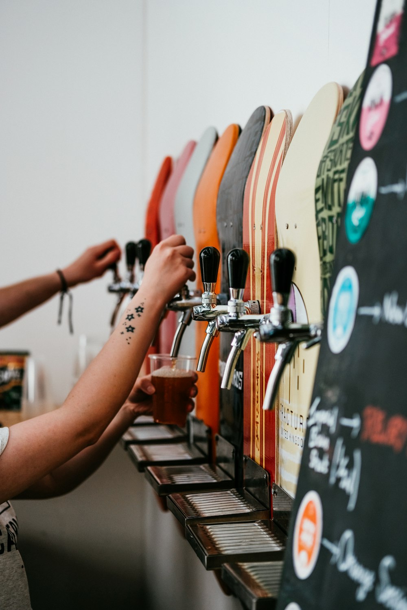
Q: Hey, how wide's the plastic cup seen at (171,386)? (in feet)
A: 0.3 ft
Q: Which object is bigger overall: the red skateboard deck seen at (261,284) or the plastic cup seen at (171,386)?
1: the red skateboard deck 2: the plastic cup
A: 1
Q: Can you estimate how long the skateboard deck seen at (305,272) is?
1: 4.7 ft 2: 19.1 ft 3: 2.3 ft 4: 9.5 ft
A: 3
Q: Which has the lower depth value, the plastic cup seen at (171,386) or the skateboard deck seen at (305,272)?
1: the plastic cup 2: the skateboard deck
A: 2
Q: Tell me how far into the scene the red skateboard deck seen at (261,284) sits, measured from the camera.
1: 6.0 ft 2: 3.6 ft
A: 1
